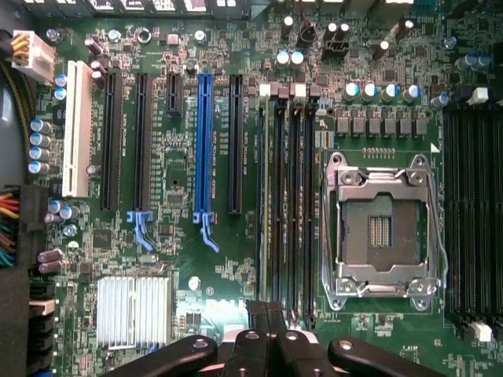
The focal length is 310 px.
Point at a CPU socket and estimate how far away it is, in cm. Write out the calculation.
Location: (381, 243)
Edge pixels: (383, 296), (384, 167)
Apparent span = √((384 - 383)² + (296 - 167)²) = 129 px
Real span ≈ 8.4 cm
Depth = focal length × real span / apparent span = 310 × 8.4 / 129 = 20.2 cm
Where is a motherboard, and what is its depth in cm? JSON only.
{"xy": [278, 157], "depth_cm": 20.4}
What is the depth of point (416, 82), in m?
0.209
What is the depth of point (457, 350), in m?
0.201
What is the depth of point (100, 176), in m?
0.196
